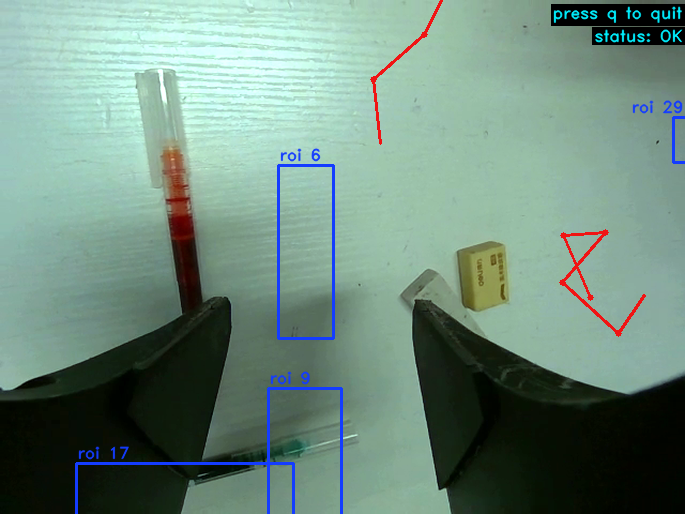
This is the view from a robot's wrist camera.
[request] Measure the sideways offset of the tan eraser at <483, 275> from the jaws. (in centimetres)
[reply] 8.2 cm to the right
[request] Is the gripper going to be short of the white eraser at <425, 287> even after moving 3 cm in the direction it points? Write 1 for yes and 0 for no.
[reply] 1
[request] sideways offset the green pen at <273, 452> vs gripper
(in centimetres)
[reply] 2.6 cm to the left
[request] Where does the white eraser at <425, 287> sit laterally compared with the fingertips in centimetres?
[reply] 5.0 cm to the right
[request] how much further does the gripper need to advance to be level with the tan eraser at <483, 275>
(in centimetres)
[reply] 5.0 cm
